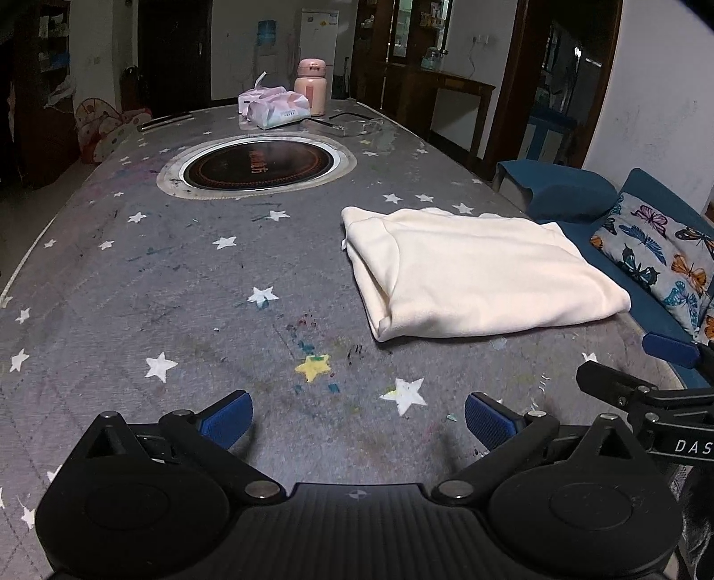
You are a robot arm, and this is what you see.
Question: From the spot at pixel column 97, row 204, how far is the spot at pixel column 78, row 297, in millimeters? Tell me briefly.
Answer: Roughly 230 mm.

Question: By what amount is the spot at pixel column 262, row 56 deeper than the spot at pixel column 97, row 204, in millimeters? Answer in a sentence.
Answer: The spot at pixel column 262, row 56 sits 3208 mm further back.

Question: Need depth of the spot at pixel column 242, row 419 from the camera. Use millimeters. Answer in a sentence.
Answer: I'd estimate 126 mm.

Question: Which sits in front relative to the camera, the spot at pixel column 78, row 297 or the spot at pixel column 439, row 101? Tell me briefly.
Answer: Should be the spot at pixel column 78, row 297.

Question: How far does the spot at pixel column 564, row 110 lie from the point of view of this shot, in millimeters? Tell me briefly.
Answer: Estimated at 2737 mm.

Question: i need the depth for the spot at pixel column 273, row 136
Use millimeters. Answer in a sentence.
Answer: The depth is 597 mm.

Question: What's the 3D distance the spot at pixel column 242, row 419 to the spot at pixel column 273, row 136, in millimeters? Tell me briefly.
Answer: Close to 605 mm.

